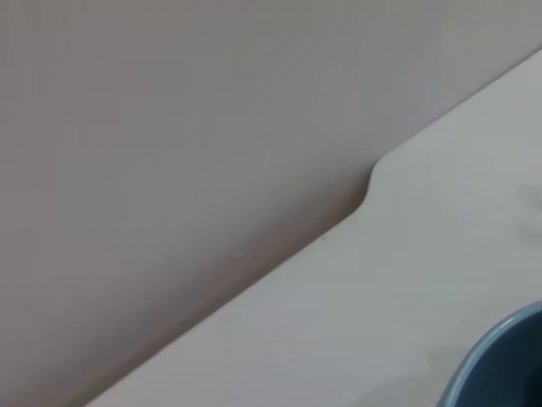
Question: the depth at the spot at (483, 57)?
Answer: about 486 millimeters

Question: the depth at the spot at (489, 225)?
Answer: about 403 millimeters

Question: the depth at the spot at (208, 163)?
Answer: about 333 millimeters

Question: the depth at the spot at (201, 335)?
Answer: about 351 millimeters

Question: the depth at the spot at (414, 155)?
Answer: about 455 millimeters

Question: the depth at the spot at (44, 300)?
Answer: about 301 millimeters

